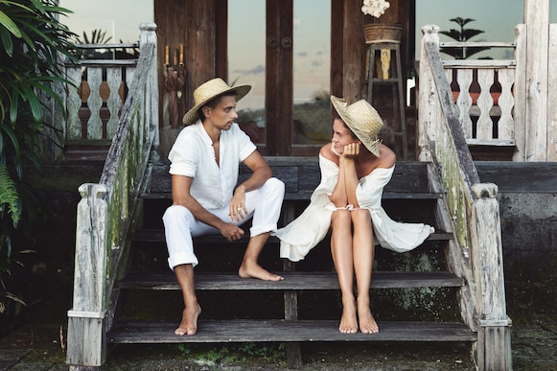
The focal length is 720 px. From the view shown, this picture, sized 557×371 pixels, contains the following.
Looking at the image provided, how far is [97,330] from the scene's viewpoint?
3.85 m

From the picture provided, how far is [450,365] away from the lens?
4.08 metres

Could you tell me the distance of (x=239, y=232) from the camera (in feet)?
14.5

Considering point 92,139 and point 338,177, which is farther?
point 92,139

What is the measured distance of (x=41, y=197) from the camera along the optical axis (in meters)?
5.47

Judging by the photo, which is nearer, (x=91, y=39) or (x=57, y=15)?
(x=57, y=15)

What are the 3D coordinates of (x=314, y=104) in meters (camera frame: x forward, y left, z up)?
(7.81, -0.39, 0.87)

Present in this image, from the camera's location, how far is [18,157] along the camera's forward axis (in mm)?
4664

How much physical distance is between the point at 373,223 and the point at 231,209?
2.84ft

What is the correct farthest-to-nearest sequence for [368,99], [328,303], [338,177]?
[368,99] → [328,303] → [338,177]

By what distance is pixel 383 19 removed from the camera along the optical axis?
24.8 feet

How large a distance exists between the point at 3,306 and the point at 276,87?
3.88 m

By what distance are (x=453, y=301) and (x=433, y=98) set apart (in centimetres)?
151

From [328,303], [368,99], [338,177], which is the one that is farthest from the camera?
[368,99]

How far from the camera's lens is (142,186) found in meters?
5.10

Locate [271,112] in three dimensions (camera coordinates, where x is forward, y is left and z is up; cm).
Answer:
(775, 7, 78)

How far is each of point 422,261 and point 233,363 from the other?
1665 millimetres

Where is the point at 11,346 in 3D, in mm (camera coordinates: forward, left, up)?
(4646, 1716, -1037)

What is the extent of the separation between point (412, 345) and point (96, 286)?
1947 millimetres

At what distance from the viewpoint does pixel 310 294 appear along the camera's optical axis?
201 inches

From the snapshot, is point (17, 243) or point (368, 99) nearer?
point (17, 243)

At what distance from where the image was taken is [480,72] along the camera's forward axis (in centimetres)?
583

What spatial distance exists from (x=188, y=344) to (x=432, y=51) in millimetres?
2805
